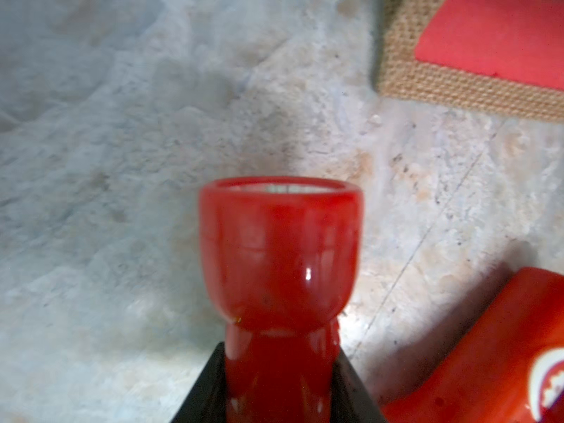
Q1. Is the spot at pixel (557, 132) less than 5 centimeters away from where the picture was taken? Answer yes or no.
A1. no

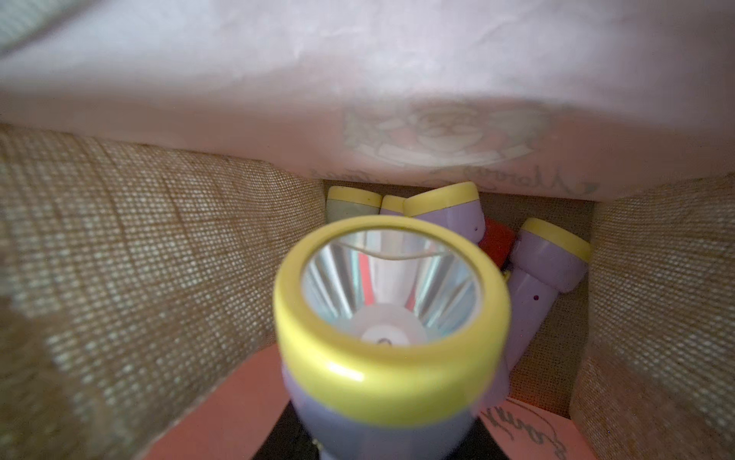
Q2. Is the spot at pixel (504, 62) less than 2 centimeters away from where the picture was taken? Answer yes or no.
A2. no

